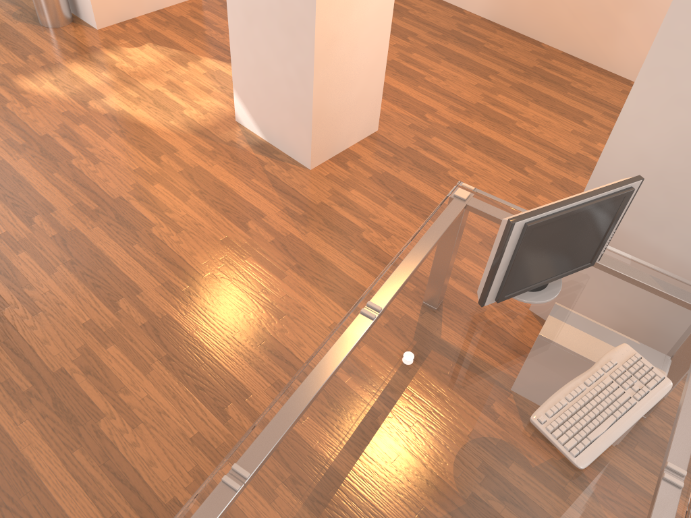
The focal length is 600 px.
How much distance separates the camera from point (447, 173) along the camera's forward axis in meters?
3.71

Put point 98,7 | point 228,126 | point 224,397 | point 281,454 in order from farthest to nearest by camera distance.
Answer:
point 98,7 > point 228,126 > point 224,397 > point 281,454

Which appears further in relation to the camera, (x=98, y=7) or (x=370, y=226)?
(x=98, y=7)

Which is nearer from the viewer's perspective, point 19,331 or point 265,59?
point 19,331

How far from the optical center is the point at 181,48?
4538 mm

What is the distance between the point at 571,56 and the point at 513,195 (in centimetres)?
199

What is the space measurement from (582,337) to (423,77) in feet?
9.91

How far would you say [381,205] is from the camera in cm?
346

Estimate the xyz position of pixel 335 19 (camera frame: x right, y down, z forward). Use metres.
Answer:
(-0.05, -1.23, 3.07)

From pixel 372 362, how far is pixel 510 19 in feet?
14.0

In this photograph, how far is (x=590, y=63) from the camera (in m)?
4.82

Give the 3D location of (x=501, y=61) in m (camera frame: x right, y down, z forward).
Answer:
(1.24, -1.57, 4.75)

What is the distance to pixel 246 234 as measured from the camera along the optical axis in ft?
10.6

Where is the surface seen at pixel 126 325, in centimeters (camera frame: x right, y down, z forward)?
(-101, 31, 276)

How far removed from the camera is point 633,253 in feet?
7.86

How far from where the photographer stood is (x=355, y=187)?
356 cm

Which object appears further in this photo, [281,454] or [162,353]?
[162,353]

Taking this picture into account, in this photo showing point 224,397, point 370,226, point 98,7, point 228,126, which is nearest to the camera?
point 224,397

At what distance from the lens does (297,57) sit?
320 cm

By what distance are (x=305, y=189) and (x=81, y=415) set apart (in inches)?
67.6

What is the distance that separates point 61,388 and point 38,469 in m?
0.35

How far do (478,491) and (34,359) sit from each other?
2002 mm

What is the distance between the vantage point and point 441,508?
153 centimetres
